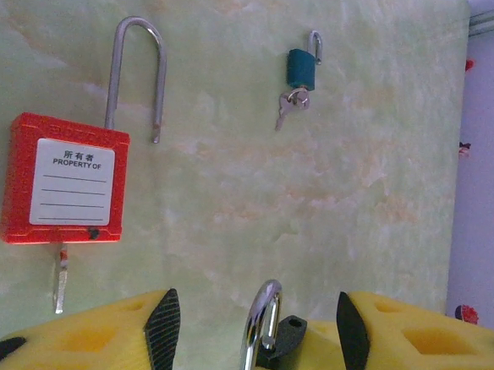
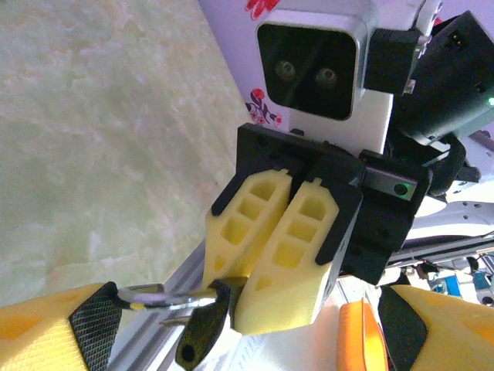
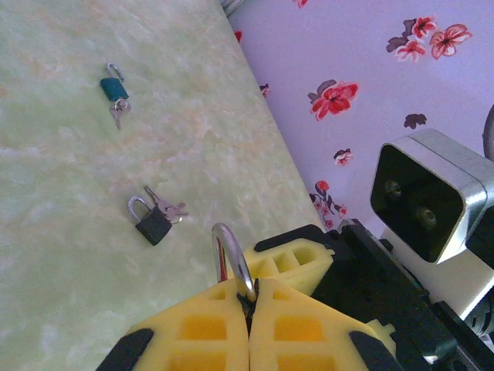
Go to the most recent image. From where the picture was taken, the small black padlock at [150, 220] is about 0.306 metres away.
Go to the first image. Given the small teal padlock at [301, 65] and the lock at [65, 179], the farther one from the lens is the small teal padlock.
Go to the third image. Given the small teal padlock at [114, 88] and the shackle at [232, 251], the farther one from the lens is the small teal padlock.
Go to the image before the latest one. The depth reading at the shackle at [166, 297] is 0.082 metres.
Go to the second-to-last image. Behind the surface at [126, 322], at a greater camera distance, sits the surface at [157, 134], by 0.118 metres.
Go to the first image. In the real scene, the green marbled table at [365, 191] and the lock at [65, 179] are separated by 0.274 metres, point to point.
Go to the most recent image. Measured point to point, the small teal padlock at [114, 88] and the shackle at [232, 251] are 0.332 metres apart.
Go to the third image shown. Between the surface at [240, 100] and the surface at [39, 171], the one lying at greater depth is the surface at [240, 100].
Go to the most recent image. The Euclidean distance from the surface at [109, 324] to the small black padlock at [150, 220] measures 0.100 metres.
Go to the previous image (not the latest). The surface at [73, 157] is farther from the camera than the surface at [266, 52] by 0.138 metres.
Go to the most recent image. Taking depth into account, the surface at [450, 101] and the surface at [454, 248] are 0.616 metres apart.
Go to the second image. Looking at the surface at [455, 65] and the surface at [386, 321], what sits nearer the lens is the surface at [386, 321].
